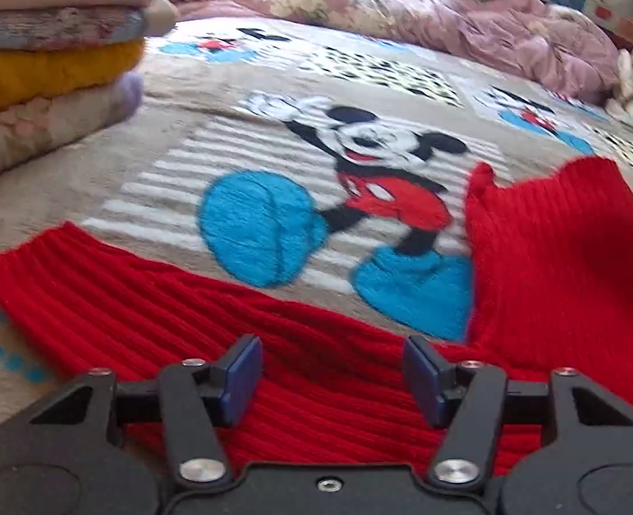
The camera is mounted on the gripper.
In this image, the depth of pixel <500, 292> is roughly 8.7 inches.
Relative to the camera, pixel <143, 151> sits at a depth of 12.7 inches.
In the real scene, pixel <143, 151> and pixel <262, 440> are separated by 10.5 inches, point to point.
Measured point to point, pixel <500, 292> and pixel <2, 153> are 14.0 inches apart.
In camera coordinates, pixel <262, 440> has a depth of 5.4 inches.
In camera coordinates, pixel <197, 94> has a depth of 17.8 inches.
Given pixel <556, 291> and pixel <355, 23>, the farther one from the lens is pixel <355, 23>.
